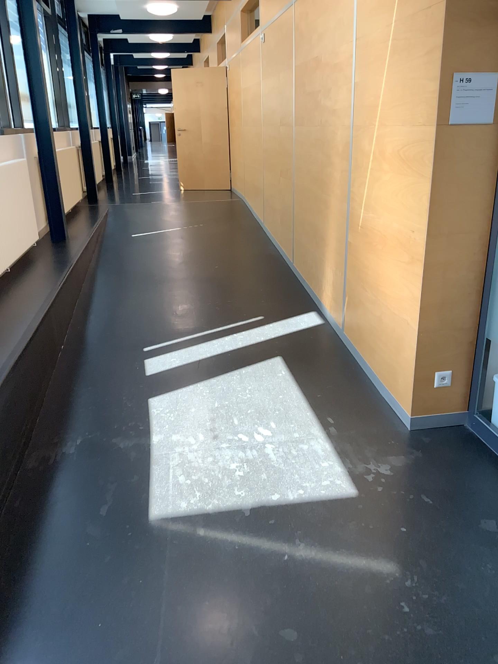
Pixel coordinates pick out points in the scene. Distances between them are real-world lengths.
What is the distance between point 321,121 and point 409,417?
239 cm

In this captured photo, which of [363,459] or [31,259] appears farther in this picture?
[31,259]

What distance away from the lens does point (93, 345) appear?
4.03 meters

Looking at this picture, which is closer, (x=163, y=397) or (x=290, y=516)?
(x=290, y=516)

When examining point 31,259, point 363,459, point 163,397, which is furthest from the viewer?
point 31,259

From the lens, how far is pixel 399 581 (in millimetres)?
2014

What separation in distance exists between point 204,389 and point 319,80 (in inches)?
98.4

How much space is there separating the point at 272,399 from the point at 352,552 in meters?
1.29

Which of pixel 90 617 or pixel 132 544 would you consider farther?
pixel 132 544

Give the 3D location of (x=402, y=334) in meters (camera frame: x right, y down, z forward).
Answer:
(0.82, 0.05, 2.93)

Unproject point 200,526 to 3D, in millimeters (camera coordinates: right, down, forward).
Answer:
(-202, 845, 2314)

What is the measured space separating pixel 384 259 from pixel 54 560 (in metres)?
2.28

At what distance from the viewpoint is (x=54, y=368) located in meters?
3.66

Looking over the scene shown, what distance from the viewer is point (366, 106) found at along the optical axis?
10.7 ft

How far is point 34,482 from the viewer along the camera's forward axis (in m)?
2.62

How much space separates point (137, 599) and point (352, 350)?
93.0 inches

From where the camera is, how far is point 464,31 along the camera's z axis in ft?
7.81

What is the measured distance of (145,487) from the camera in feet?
8.46

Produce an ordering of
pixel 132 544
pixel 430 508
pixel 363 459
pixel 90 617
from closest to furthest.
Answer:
pixel 90 617 → pixel 132 544 → pixel 430 508 → pixel 363 459

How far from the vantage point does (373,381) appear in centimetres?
348

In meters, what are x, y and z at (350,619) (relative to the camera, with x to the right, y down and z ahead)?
(0.34, 1.00, 1.87)

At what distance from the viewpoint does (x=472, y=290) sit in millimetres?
2762

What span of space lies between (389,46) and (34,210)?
326 cm
